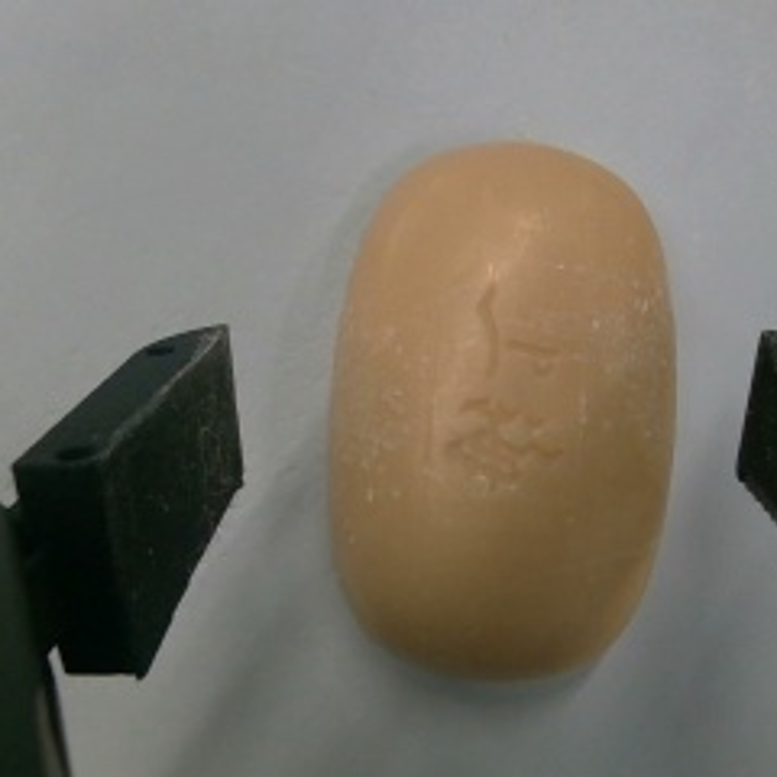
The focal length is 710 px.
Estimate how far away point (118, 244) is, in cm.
14.2
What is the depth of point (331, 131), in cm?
14.5
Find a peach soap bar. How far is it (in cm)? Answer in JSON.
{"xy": [503, 403], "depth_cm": 11.1}
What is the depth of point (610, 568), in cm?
11.2
